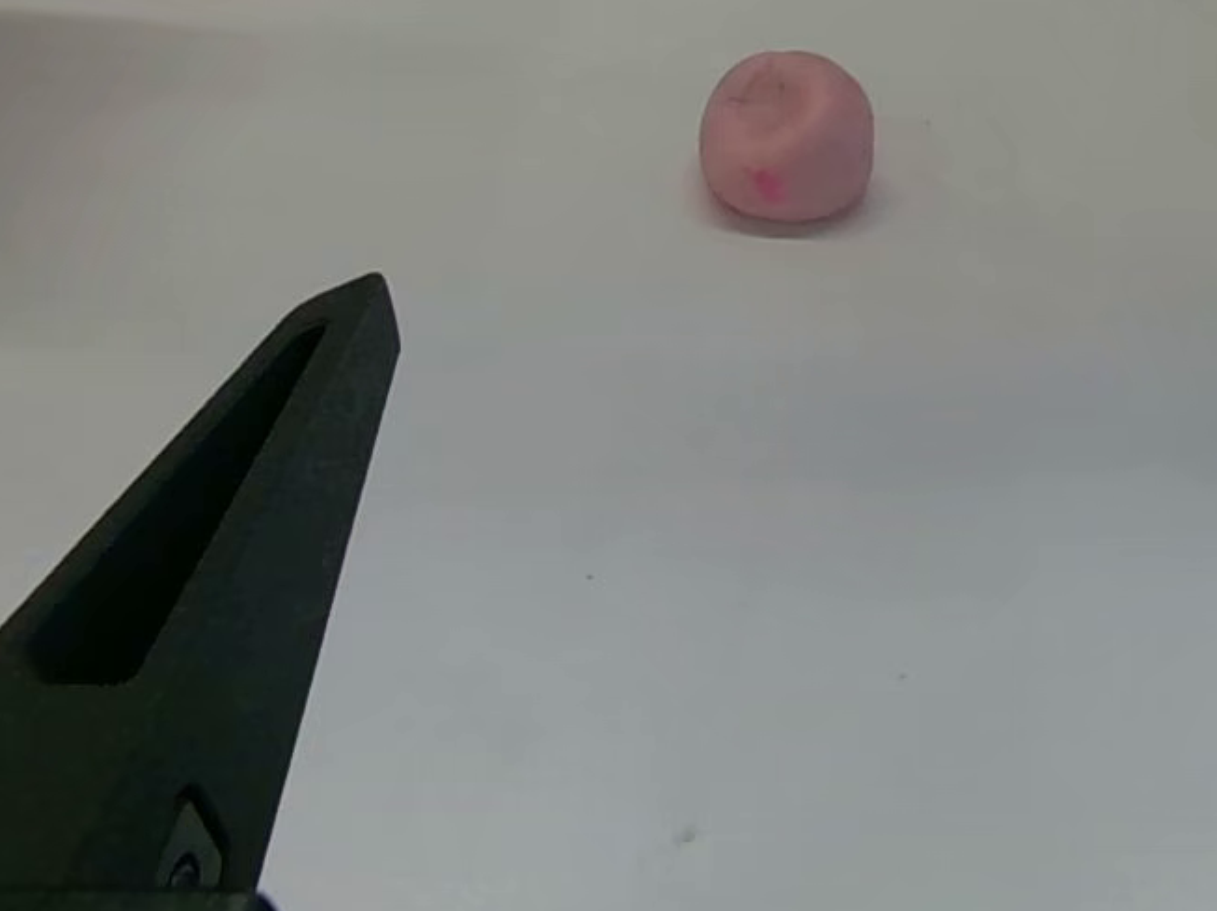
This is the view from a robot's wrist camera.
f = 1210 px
The peach: how wide, in cm? Digits only. 6.0
How far away from the viewer does the peach sit, in cm? Digits only. 40.4
